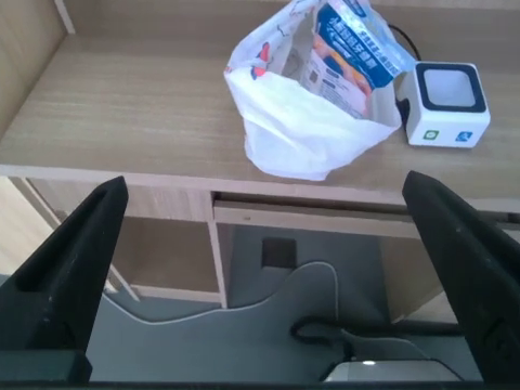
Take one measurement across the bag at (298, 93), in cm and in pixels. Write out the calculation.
Real size ≈ 23.2 cm
Endpoints: (252, 33), (351, 161)
Apparent size = √((351 − 252)² + (161 − 33)²) = 162 px
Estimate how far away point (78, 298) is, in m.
0.09
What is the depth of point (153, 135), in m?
0.54
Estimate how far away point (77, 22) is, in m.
0.69
